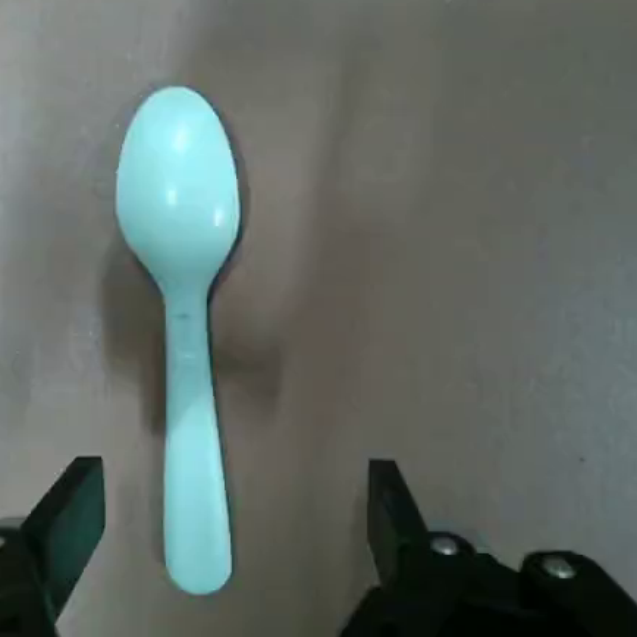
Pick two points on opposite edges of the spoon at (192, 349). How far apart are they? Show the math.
Physical size ≈ 15.5 cm
Opposite edges: (166, 87), (217, 591)
Apparent size = √((217 - 166)² + (591 - 87)²) = 507 px
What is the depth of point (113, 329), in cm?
17.0
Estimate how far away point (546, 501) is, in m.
0.18
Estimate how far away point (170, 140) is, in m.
0.15
